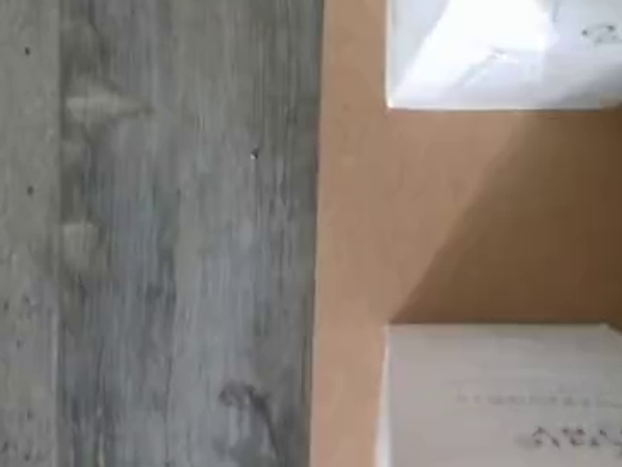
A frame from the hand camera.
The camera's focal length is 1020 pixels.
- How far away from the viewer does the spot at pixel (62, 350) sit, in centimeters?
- 37.4 cm
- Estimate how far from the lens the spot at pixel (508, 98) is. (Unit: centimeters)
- 25.9 cm
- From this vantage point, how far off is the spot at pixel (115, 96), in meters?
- 0.370 m
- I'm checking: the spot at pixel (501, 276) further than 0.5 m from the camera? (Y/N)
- N
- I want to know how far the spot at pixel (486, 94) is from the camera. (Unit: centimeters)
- 24.6 cm
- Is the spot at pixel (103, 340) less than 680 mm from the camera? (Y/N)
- Y
